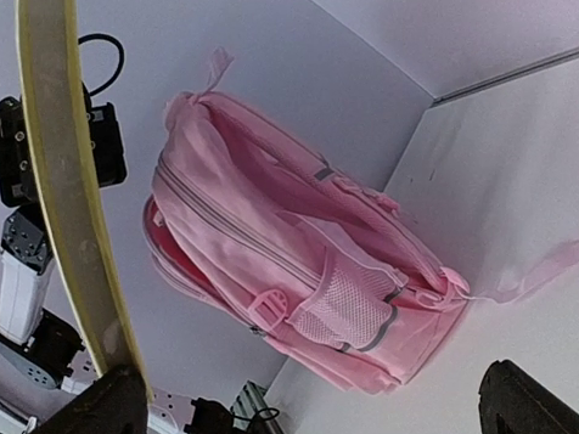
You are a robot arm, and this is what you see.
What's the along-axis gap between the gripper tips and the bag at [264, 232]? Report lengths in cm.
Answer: Roughly 26.0 cm
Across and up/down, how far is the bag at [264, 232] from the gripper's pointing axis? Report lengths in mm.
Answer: 50 mm left and 129 mm down
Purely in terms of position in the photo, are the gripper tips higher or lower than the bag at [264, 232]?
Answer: Lower
